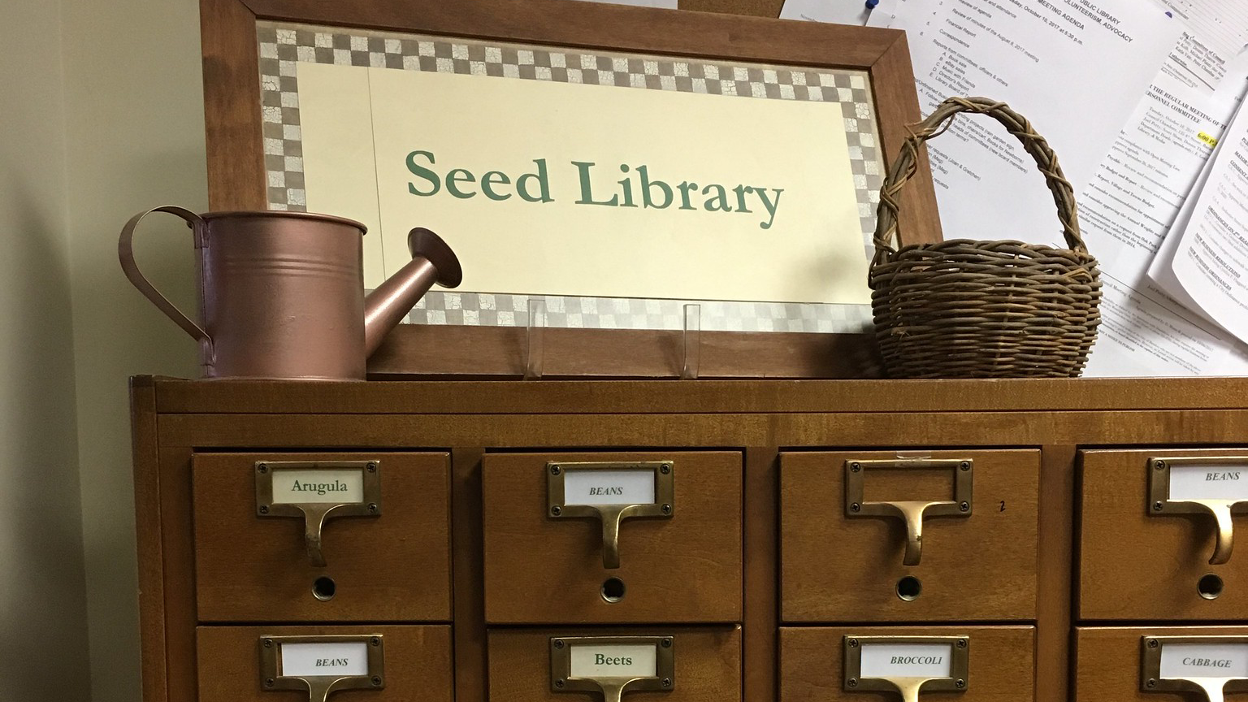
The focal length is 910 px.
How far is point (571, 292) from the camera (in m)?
0.705
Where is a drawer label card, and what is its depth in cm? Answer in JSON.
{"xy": [608, 486], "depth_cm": 53.7}
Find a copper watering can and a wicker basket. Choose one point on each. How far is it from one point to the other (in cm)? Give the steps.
Copper watering can: at (290, 291), depth ≈ 55.3 cm
Wicker basket: at (984, 280), depth ≈ 58.4 cm
Offset across the image ≈ 43.4 cm
Depth offset = 58.4 - 55.3 = 3.1 cm
Distance = √(offset across the image² + depth offset²) = √(43.4² + 3.1²) = 43.5 cm
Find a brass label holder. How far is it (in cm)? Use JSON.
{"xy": [612, 510], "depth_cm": 53.1}
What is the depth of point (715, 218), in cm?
74.2
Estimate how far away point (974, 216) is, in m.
0.867
